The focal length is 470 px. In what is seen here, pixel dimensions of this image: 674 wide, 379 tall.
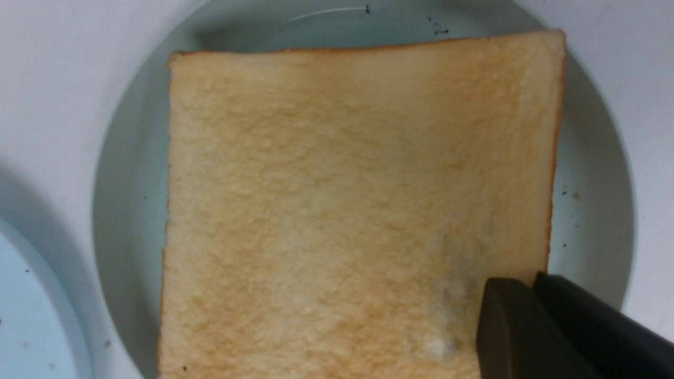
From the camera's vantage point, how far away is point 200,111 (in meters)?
0.138

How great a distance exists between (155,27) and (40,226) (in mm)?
97

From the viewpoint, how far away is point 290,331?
131mm

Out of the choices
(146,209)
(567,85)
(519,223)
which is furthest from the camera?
(146,209)

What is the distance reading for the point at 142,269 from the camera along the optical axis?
0.616 ft

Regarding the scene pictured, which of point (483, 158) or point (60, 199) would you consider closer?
point (483, 158)

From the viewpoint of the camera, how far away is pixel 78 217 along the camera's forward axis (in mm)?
203

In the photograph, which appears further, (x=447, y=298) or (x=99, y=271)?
(x=99, y=271)

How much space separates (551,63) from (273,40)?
0.102 m

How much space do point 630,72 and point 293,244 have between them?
13.5 centimetres

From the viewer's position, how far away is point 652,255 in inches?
6.75

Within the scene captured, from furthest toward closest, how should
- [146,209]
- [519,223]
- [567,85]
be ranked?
[146,209]
[567,85]
[519,223]

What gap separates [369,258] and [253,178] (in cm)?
4.0

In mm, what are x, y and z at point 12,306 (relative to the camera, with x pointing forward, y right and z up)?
(205, -141, -48)

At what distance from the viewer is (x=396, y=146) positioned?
0.423 ft

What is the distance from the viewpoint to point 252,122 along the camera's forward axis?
0.446 ft

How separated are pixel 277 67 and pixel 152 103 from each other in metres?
0.068

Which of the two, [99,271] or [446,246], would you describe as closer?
[446,246]

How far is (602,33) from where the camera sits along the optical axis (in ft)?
0.558

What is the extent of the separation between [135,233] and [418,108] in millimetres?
123

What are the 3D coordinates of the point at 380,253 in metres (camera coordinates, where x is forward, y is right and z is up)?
(0.128, 0.011, -0.016)

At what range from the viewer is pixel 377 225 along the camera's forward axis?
12.8cm

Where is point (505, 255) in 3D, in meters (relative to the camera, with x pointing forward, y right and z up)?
(0.121, 0.042, -0.015)
